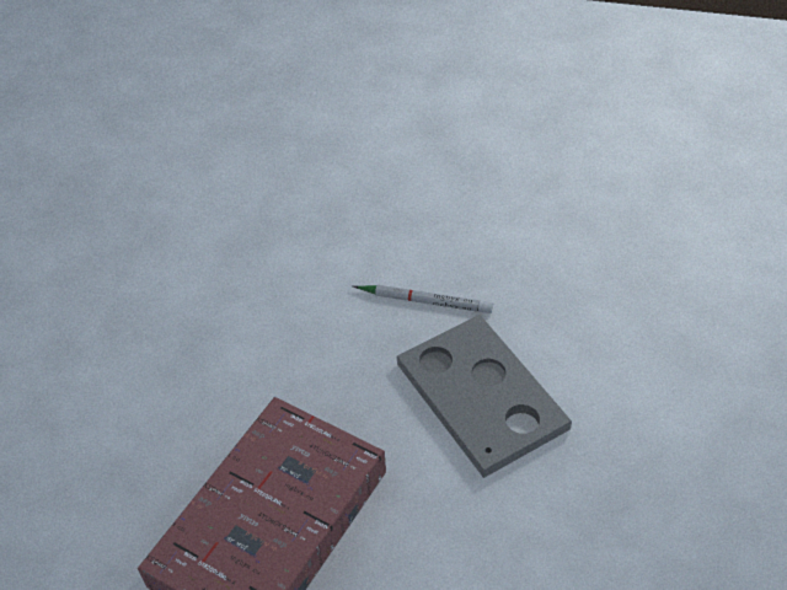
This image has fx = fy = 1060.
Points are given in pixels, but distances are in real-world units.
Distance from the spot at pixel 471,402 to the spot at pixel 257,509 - 193 millimeters
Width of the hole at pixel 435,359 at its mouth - 28 millimeters
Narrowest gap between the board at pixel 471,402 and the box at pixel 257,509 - 61 millimeters
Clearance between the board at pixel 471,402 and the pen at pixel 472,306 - 9 millimeters
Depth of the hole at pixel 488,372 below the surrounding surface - 5 millimeters
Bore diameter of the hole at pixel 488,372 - 28 millimeters
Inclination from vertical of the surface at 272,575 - 90 deg
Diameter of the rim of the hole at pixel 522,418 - 27 millimeters
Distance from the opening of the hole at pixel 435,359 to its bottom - 7 millimeters
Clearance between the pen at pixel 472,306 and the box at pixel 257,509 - 147 millimeters
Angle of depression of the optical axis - 50 deg
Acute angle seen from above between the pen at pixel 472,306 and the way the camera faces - 74 deg
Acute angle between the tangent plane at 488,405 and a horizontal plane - 0 deg
